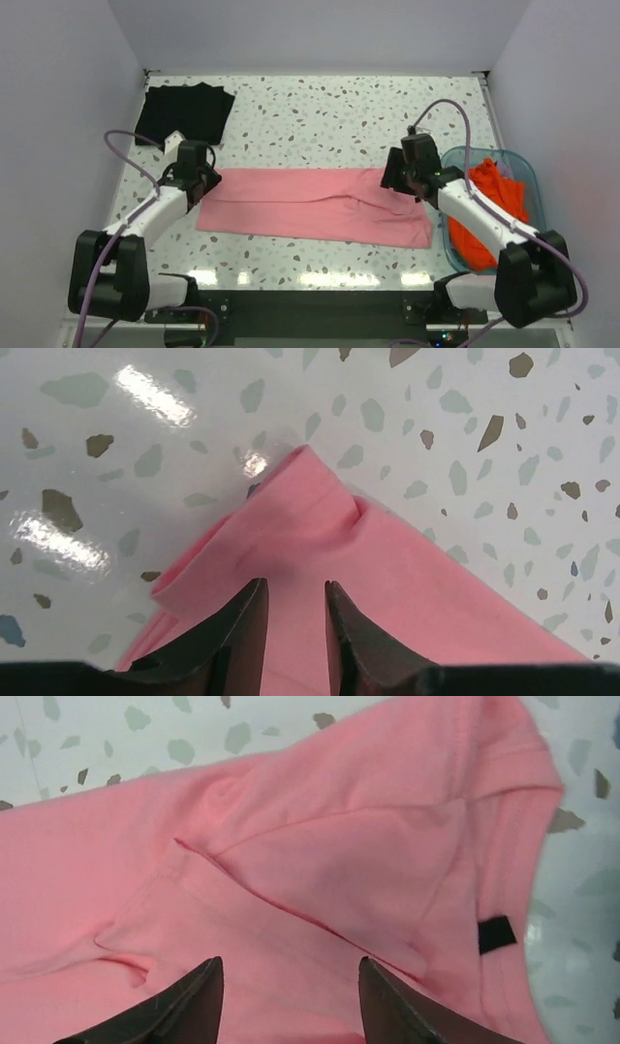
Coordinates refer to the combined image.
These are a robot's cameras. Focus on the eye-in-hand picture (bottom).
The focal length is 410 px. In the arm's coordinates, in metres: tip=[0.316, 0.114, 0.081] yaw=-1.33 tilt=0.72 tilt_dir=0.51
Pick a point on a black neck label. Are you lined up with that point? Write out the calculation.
Black neck label: at (495, 934)
Spot straight below the gripper: (320, 931)
Offset right in the image ≈ 0.084 m
Offset up in the image ≈ 0.002 m
Image right, in the arm's axes = (cos(yaw), sin(yaw)) = (cos(-1.33), sin(-1.33)) = (0.238, -0.971)
Image up, in the arm's axes = (-sin(yaw), cos(yaw)) = (0.971, 0.238)
Move = offset right × image right + offset up × image up = 0.084 × (0.238, -0.971) + 0.002 × (0.971, 0.238) = (0.022, -0.081) m
New position = tip + move = (0.316, 0.114) + (0.022, -0.081) = (0.338, 0.033) m
Distance to move = √(0.022² + (-0.081)²) = 0.084 m
Lined up (within 0.02 m)? 0.084 ≥ 0.02, so no
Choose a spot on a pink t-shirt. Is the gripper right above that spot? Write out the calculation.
Pink t-shirt: at (317, 850)
Spot straight below the gripper: (320, 931)
Offset right in the image ≈ -0.003 m
Offset up in the image ≈ 0.041 m
Image right, in the arm's axes = (cos(yaw), sin(yaw)) = (cos(-1.33), sin(-1.33)) = (0.238, -0.971)
Image up, in the arm's axes = (-sin(yaw), cos(yaw)) = (0.971, 0.238)
Move = offset right × image right + offset up × image up = -0.003 × (0.238, -0.971) + 0.041 × (0.971, 0.238) = (0.039, 0.013) m
New position = tip + move = (0.316, 0.114) + (0.039, 0.013) = (0.355, 0.127) m
Distance to move = √(0.039² + 0.013²) = 0.041 m
Lined up (within 0.02 m)? 0.041 ≥ 0.02, so no
